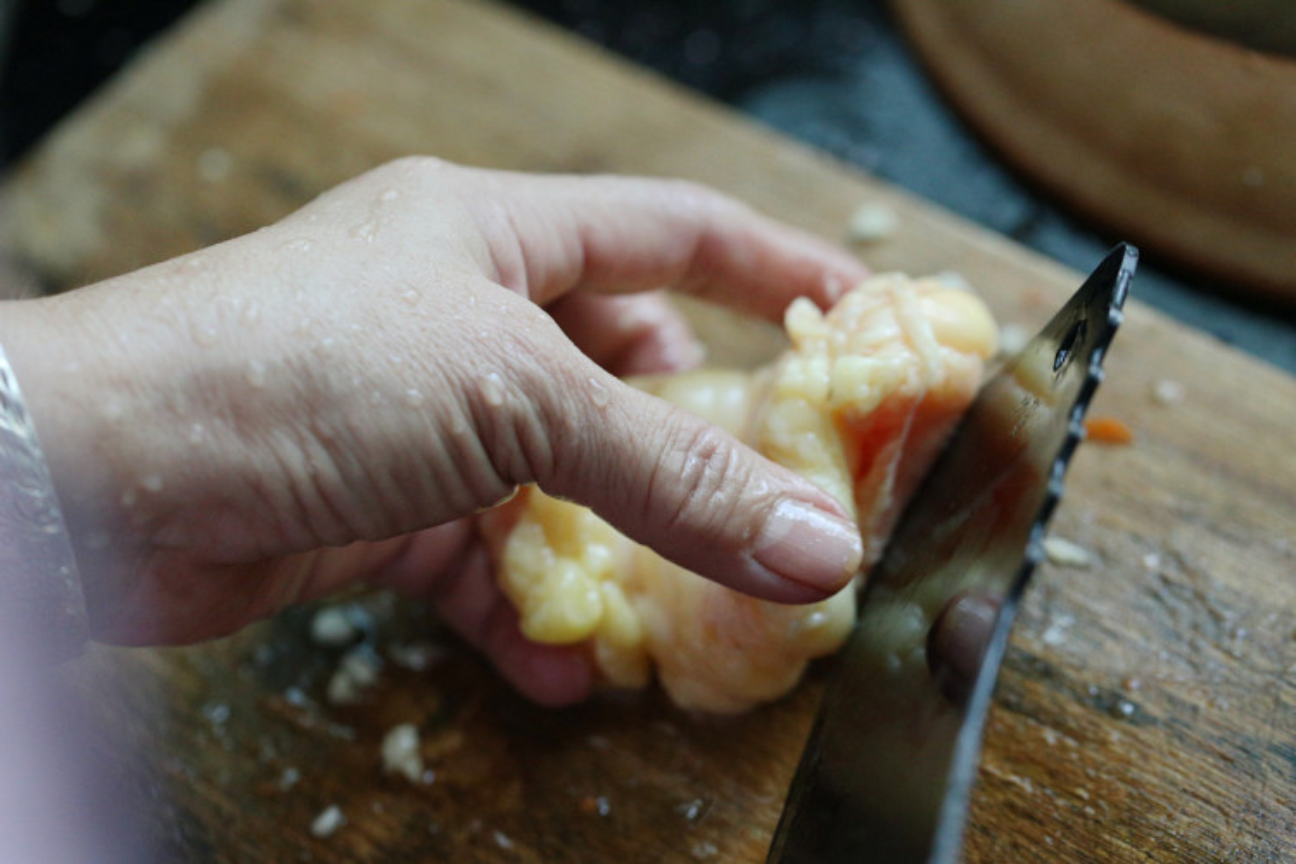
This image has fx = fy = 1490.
the raw chicken piece grip opening:
2 inches
the raw chicken piece length:
4 inches
camera depth of the raw chicken piece:
10 inches
